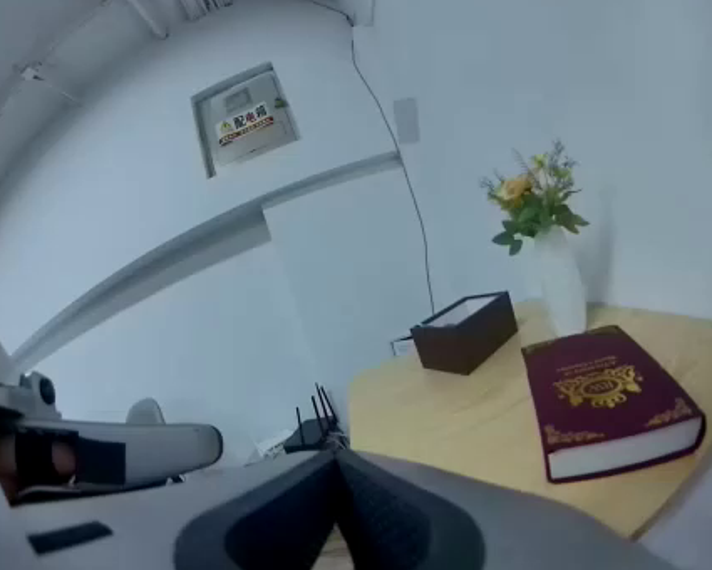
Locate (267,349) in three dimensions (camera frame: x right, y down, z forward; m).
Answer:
(-0.415, 0.296, 1.102)

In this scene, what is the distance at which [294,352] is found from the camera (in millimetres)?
1111

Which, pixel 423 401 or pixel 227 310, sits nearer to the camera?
pixel 423 401

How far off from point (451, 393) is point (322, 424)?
801 mm

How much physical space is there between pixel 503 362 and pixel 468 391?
0.099 metres

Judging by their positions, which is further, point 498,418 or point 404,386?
point 404,386

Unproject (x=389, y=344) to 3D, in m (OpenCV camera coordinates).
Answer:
(0.151, 0.261, 1.091)

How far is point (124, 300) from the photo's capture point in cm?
105.5

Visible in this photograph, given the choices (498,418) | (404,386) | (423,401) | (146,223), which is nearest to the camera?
(498,418)

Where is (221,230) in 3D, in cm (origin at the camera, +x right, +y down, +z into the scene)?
(-63.7, -27.8, 112.2)

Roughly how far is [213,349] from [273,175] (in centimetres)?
85.8

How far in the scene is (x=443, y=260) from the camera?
3.678ft

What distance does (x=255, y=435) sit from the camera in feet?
3.520

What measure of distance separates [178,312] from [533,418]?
138.2 centimetres

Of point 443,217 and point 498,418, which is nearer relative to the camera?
point 498,418

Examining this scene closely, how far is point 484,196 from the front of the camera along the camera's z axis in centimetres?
78.8

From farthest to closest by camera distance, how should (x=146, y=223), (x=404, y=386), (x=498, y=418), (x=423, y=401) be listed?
(x=146, y=223) > (x=404, y=386) > (x=423, y=401) > (x=498, y=418)

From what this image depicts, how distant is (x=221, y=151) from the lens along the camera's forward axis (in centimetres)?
109.2

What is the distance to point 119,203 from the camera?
3.259ft

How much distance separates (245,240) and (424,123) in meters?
0.937

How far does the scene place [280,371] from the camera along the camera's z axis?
1.101 meters

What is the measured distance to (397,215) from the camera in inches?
44.15

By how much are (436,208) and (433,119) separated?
0.375m
